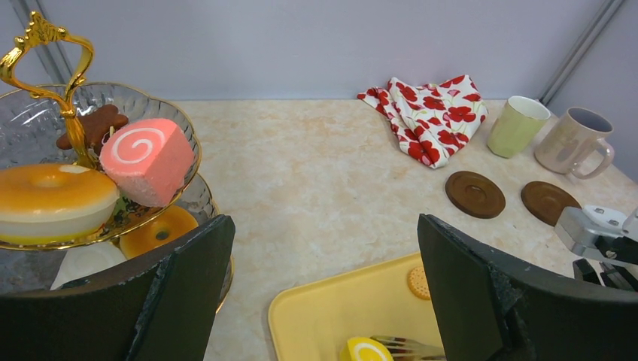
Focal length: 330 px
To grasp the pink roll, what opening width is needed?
about 5.6 cm
